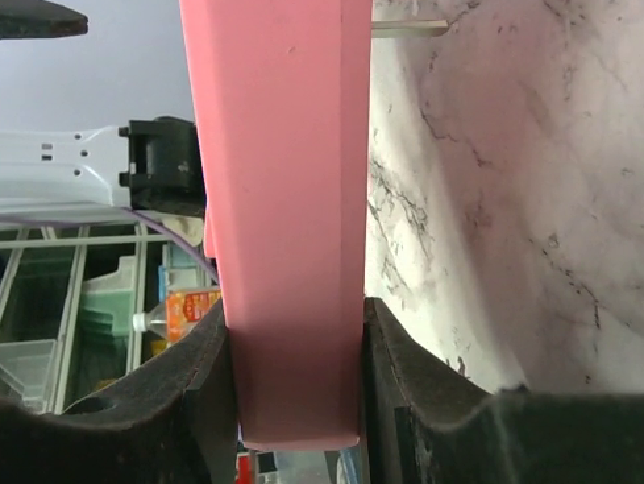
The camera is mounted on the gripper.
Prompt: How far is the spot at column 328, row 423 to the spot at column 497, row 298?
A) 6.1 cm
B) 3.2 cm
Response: A

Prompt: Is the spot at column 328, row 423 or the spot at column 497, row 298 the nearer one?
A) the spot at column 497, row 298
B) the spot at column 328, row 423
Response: B

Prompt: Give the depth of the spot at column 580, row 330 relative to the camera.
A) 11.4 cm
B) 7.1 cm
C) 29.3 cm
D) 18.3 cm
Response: A

